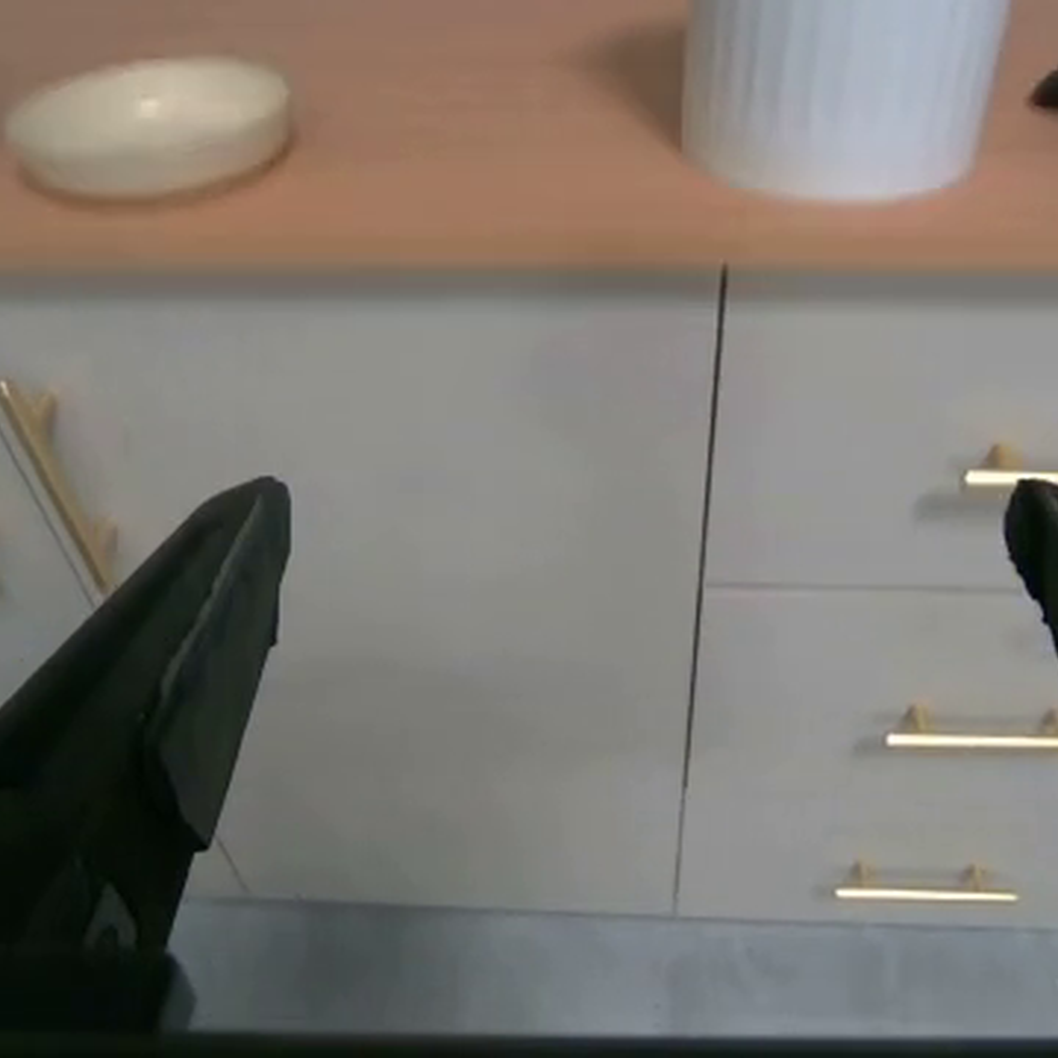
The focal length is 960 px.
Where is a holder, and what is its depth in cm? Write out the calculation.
Location: (847, 86)
Edge pixels: (683, 101), (985, 101)
Size in pixels = 985 − 683 = 302 px
Physical size ≈ 13.3 cm
Depth = focal length × physical size / size in pixels = 960 × 13.3 / 302 = 42.3 cm
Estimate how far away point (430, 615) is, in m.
0.63
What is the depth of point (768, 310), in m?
0.45
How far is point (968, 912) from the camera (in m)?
0.91
